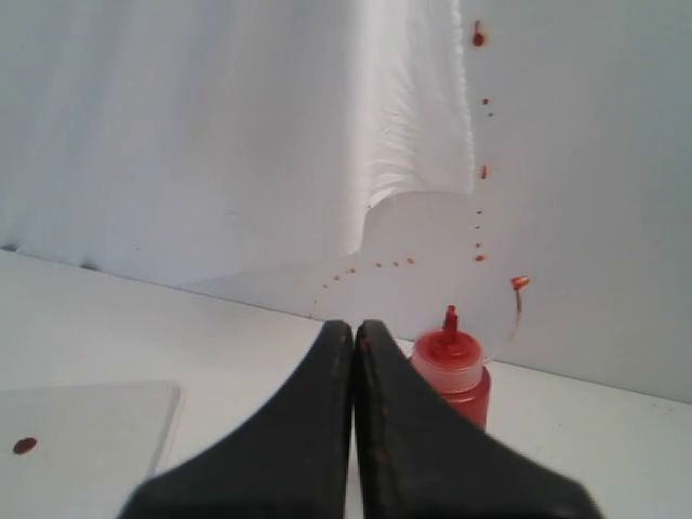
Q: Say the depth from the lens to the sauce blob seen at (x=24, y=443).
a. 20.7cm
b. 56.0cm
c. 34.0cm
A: b.
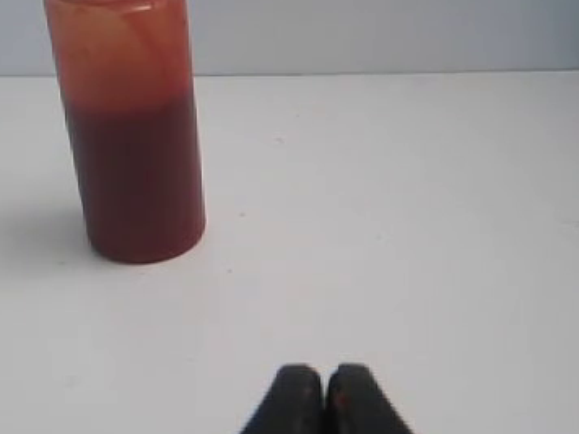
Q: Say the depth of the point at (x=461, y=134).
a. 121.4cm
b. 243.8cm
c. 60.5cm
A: c.
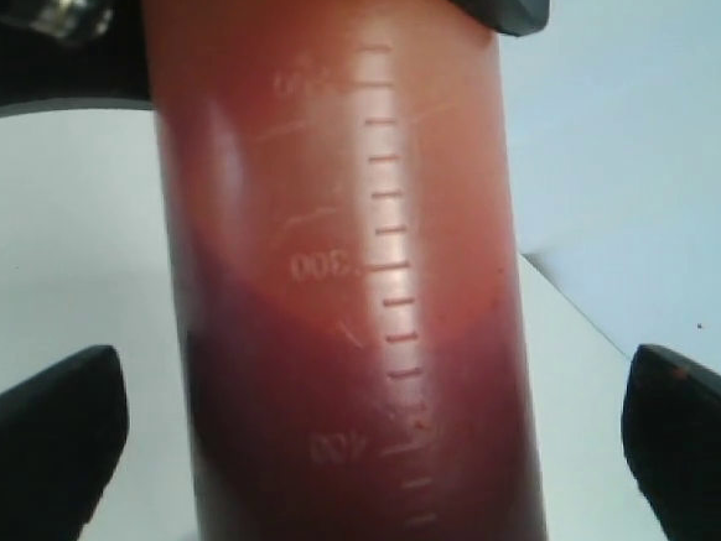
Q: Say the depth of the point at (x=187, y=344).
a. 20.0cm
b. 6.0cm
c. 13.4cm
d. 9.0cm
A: d.
